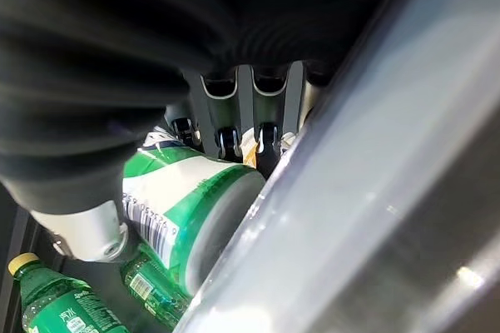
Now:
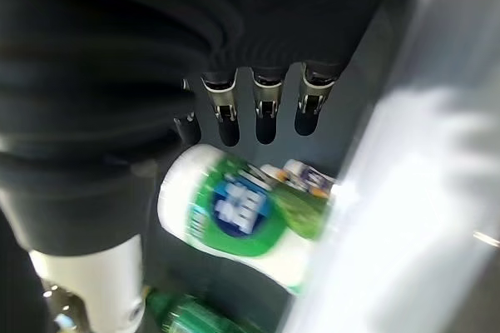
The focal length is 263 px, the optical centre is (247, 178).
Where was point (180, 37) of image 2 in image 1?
on the gripper
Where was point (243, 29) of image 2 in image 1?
on the gripper
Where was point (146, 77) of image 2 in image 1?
on the gripper
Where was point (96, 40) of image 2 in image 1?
on the gripper
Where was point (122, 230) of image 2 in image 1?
on the gripper
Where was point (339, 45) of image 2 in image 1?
on the gripper
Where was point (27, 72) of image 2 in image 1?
on the gripper
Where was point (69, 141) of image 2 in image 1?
on the gripper
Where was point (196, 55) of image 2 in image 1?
on the gripper
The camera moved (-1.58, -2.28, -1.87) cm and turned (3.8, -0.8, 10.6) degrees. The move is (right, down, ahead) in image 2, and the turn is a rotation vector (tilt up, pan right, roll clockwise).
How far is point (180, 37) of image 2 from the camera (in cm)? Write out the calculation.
Match in image 1: it moves with the camera, so can't triangulate
Depth ≈ 5.3 cm
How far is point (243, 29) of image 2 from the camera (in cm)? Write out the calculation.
Match in image 1: it moves with the camera, so can't triangulate
Depth ≈ 6.4 cm
